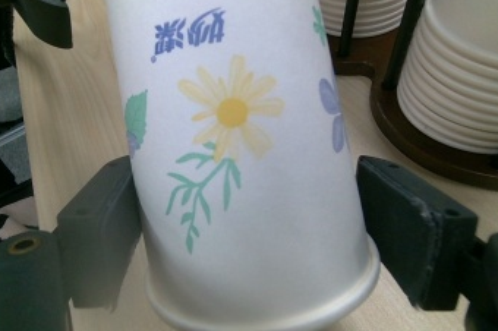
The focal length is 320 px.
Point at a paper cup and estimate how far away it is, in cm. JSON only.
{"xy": [262, 255], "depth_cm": 5.5}
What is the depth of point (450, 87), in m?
0.13
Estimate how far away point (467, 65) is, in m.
0.12
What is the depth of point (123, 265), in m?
0.07
